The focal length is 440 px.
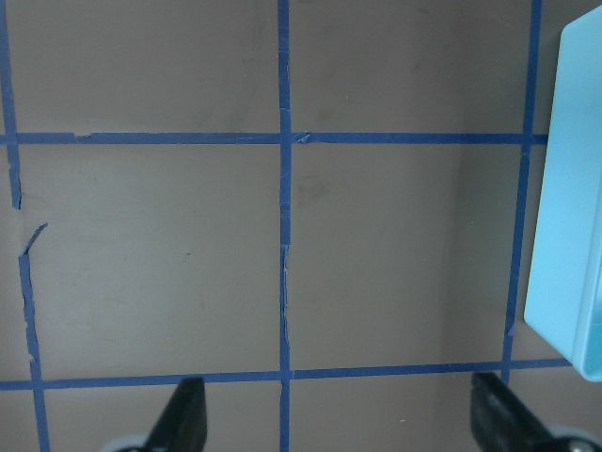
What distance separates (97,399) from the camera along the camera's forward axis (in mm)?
443

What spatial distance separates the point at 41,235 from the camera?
40.9 centimetres

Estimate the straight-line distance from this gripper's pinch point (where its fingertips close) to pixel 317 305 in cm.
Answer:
28.4

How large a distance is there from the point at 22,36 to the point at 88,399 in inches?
13.68

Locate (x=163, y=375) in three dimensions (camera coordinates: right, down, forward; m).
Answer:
(-0.142, 0.151, 0.444)

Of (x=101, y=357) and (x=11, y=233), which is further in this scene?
(x=101, y=357)

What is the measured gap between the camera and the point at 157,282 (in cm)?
42.6

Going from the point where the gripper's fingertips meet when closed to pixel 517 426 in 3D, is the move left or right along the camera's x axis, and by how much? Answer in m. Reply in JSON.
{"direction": "right", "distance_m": 0.044}

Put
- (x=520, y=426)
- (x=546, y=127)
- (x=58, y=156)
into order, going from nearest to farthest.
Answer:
(x=520, y=426) → (x=58, y=156) → (x=546, y=127)

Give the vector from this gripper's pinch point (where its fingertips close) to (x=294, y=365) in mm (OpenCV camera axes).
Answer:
(-20, 87, 293)

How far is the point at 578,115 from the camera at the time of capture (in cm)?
38.3

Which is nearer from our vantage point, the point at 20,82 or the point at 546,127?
the point at 20,82

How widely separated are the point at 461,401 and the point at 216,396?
26.4 centimetres

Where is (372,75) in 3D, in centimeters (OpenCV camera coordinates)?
(6.5, -14.0, 40.7)

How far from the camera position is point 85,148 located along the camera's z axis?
15.65 inches

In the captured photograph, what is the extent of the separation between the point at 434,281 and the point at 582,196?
15.3 cm

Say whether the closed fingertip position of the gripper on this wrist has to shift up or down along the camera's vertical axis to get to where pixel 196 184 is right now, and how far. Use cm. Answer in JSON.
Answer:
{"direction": "up", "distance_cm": 9.7}

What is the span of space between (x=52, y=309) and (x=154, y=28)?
0.919ft

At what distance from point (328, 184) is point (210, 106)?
0.131 m

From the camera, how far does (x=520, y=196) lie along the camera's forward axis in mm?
440

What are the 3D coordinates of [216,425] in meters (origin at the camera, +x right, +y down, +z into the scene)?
(-0.090, 0.209, 0.458)

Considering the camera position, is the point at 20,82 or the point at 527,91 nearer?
the point at 20,82

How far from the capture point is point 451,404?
18.78 inches

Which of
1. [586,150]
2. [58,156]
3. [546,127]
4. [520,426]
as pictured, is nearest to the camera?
[520,426]

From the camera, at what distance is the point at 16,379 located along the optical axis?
1.417ft

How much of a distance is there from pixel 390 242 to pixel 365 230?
2.9 cm

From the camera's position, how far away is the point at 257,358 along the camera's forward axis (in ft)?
1.470
